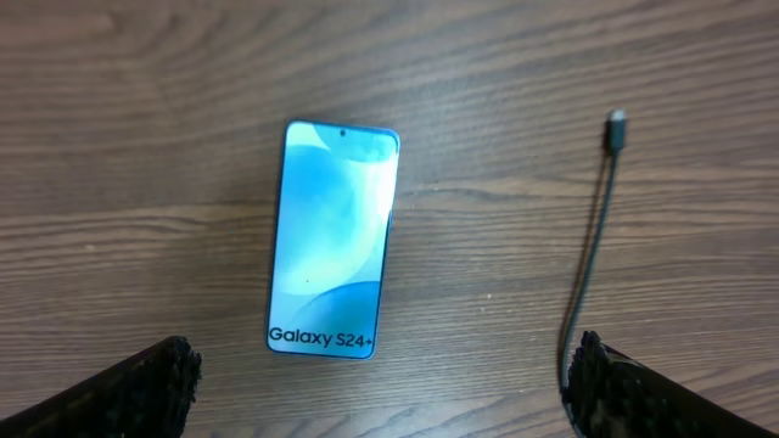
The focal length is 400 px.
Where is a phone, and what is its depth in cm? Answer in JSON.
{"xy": [338, 159], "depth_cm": 25.8}
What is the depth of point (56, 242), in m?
0.26
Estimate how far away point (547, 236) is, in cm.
28.7
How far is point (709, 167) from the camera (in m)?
0.29
